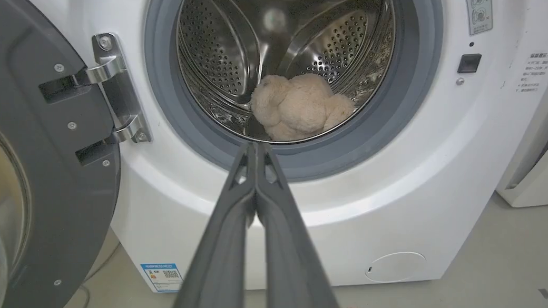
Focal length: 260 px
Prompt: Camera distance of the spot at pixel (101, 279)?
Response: 613 millimetres.

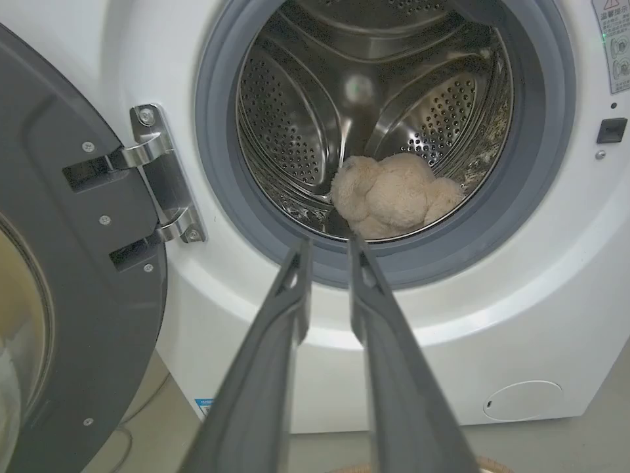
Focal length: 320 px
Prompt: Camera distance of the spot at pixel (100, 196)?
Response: 257 millimetres.

